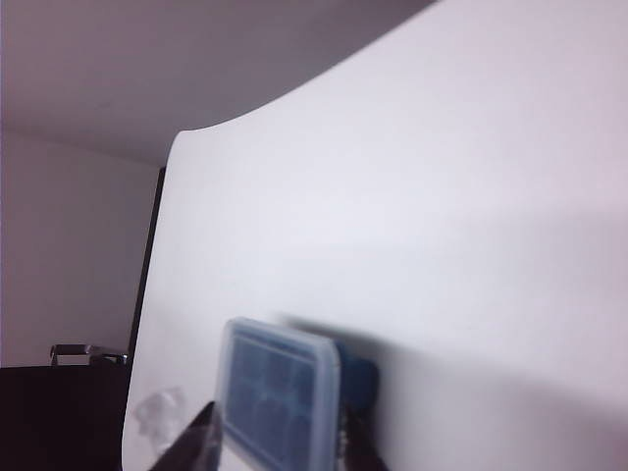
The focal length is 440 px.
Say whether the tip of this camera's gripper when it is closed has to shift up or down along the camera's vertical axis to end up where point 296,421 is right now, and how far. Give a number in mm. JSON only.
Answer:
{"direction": "down", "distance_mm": 48}

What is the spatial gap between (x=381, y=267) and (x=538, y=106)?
10.1 centimetres

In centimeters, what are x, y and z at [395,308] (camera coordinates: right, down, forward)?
(3.7, 3.6, 21.4)

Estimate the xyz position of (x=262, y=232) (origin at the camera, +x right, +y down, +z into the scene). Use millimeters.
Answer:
(-45, -2, 353)

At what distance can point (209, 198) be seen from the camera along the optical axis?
1.556ft

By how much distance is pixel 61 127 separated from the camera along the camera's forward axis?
2371 millimetres

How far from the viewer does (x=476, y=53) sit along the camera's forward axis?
203 millimetres

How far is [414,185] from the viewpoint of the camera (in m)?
0.220

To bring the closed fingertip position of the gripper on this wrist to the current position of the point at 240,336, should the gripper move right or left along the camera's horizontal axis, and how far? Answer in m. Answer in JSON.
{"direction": "left", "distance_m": 0.038}

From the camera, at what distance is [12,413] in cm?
178.5

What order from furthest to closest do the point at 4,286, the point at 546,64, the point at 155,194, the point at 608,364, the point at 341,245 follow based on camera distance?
1. the point at 155,194
2. the point at 4,286
3. the point at 341,245
4. the point at 546,64
5. the point at 608,364

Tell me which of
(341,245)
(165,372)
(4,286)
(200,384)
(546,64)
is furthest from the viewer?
(4,286)

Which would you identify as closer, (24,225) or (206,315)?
(206,315)

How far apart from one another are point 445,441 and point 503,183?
0.344 feet

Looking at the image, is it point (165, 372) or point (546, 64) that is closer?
point (546, 64)

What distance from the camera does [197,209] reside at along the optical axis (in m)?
0.503

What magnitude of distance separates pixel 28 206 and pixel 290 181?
3280 mm

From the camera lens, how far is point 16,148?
2.913m

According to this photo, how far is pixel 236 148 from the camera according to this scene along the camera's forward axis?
1.423ft

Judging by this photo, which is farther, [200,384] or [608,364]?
[200,384]

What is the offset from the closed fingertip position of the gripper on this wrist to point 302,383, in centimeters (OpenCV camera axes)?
(0.1, 3.1, 10.8)

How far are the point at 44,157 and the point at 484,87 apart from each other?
3452mm

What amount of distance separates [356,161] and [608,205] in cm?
14.3

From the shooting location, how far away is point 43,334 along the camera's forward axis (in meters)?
3.087

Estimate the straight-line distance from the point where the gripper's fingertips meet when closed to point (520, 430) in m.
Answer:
0.102

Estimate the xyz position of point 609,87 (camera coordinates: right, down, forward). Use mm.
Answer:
(98, -49, 151)

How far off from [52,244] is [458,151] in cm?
346.9
